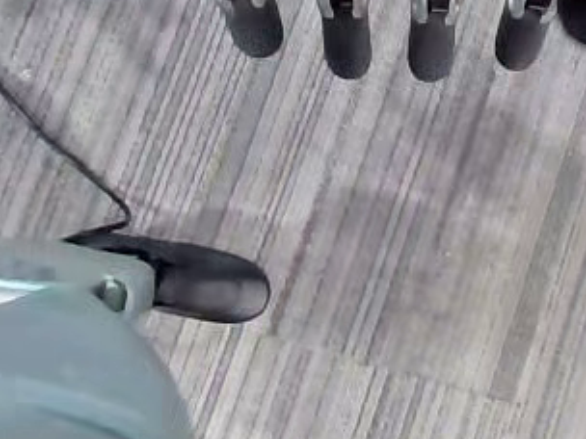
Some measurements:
Relative to the camera, pixel (159, 18) sits at a depth of 0.611 m.
The distance from the camera to pixel (51, 314) is 0.227 m.
The scene depth at pixel (132, 79) is 0.615 m.
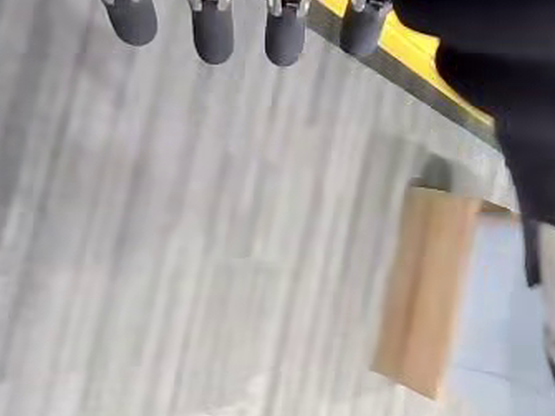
Relative to the camera, pixel (297, 294) sits at a depth of 1.109 m.
The distance from the camera to pixel (83, 123) is 0.684 m.
The scene depth at pixel (133, 275) is 0.793 m.
